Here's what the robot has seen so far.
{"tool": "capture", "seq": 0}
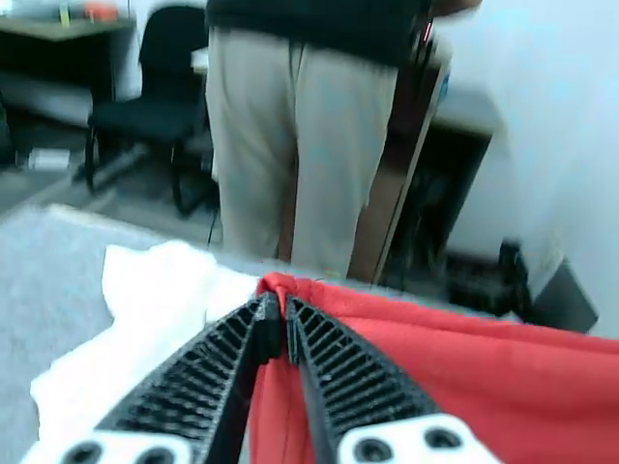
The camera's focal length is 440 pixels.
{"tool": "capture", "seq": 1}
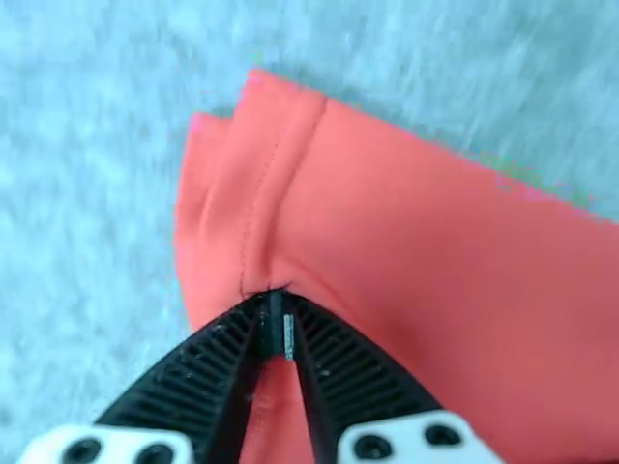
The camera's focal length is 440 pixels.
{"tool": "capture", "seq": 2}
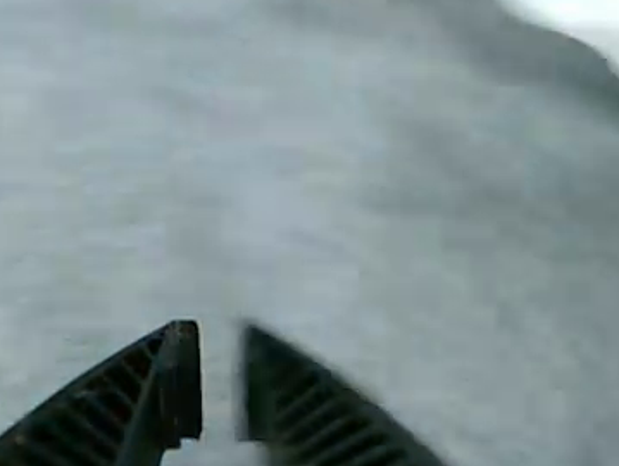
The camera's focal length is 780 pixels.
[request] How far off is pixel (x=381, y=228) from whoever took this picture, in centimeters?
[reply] About 20.4 cm
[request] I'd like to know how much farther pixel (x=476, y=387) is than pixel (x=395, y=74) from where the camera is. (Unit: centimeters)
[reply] About 4.5 cm
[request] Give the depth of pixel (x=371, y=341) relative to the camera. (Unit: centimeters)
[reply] About 22.0 cm
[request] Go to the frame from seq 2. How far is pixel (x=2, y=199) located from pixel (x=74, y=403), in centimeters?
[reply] About 10.2 cm
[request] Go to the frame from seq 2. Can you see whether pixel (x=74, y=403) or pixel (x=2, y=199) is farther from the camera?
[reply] Pixel (x=2, y=199)
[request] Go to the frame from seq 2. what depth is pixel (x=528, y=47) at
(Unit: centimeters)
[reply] About 18.6 cm
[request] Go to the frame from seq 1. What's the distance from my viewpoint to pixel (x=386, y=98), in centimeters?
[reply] About 12.1 cm
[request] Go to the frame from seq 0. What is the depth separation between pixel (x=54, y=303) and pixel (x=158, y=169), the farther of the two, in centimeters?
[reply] About 136.0 cm
